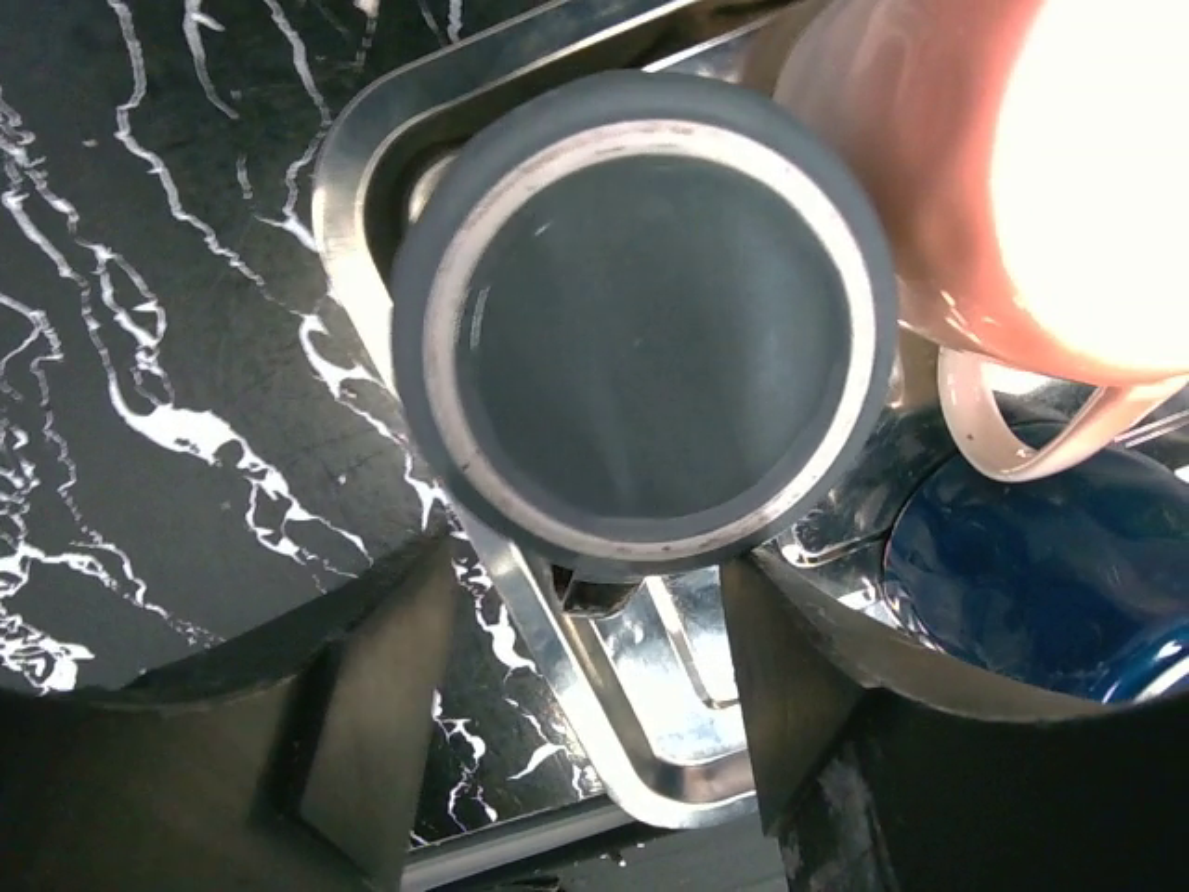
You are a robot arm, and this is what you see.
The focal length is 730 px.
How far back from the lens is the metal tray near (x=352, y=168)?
17.0 centimetres
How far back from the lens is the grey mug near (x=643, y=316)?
11.1 centimetres
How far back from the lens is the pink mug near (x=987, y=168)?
10.5 centimetres
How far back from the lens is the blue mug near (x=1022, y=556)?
18.4 centimetres
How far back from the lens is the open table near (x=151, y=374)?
19.4 centimetres
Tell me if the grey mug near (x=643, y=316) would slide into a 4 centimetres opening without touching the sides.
No
